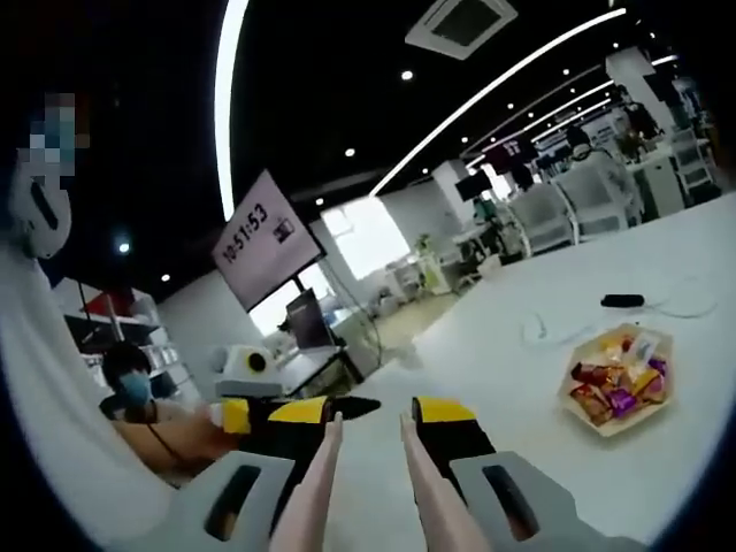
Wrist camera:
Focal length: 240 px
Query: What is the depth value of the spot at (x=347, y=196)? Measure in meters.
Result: about 5.251 meters
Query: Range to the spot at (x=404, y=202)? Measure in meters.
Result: about 5.669 meters
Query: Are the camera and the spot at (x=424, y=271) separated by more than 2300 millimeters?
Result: yes
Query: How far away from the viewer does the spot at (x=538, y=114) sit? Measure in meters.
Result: about 3.688 meters
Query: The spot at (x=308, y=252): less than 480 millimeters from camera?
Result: no
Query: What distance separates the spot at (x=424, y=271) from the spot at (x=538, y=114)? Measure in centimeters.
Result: about 494.0 centimeters
